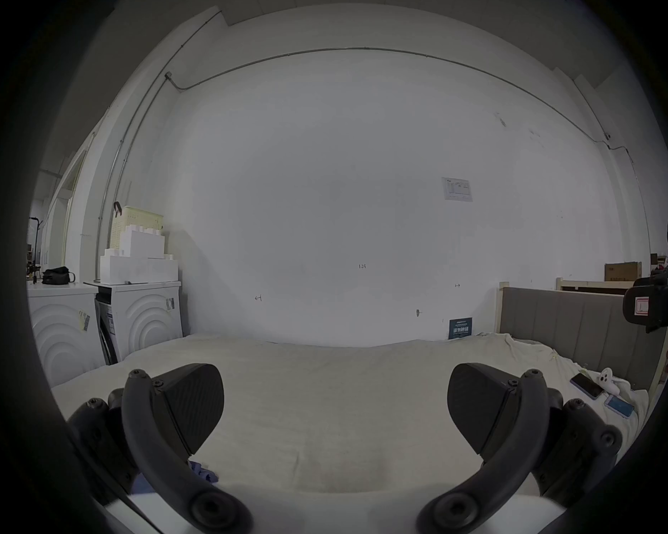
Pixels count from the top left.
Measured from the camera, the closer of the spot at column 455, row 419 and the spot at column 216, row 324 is the spot at column 455, row 419.
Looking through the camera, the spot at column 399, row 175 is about 115.7cm away.
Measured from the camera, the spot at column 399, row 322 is 112.9cm away.
